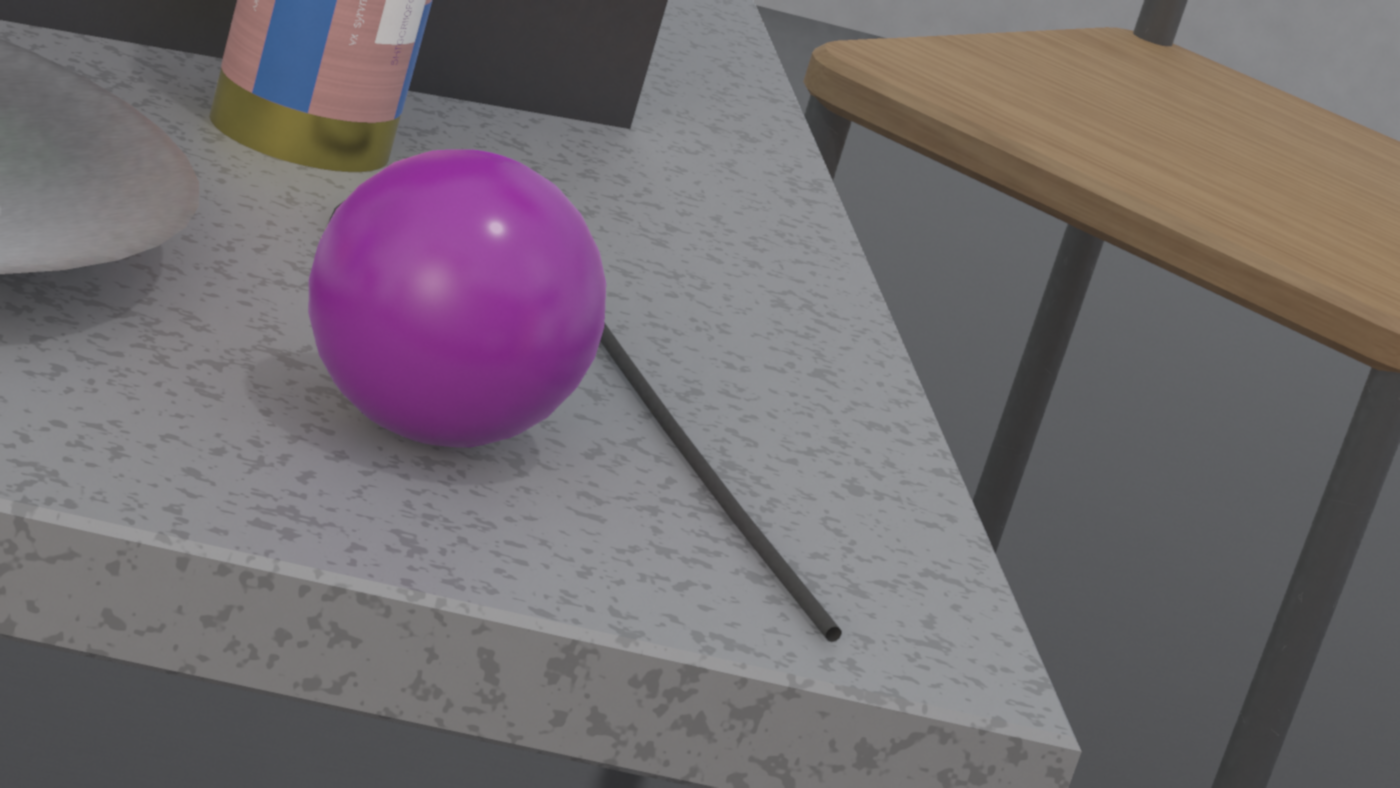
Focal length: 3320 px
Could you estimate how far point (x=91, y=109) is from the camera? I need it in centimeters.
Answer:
84.6cm.
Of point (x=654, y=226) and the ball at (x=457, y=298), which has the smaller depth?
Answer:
The ball at (x=457, y=298).
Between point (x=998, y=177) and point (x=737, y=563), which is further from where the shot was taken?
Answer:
Point (x=998, y=177).
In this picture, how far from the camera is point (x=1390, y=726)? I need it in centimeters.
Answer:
247.7cm.
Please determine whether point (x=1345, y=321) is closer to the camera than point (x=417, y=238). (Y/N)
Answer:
N.
